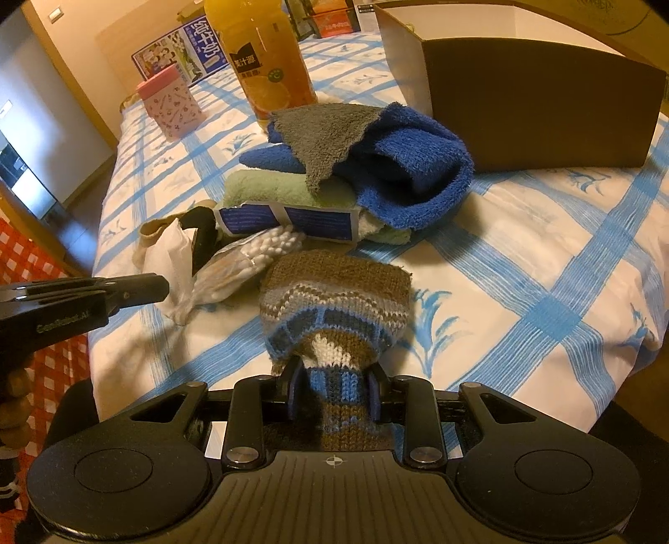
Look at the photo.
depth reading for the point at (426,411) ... 7.6 cm
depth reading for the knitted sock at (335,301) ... 13.4 cm
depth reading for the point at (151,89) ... 39.3 cm
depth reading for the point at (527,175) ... 21.5 cm
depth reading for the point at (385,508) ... 4.3 cm
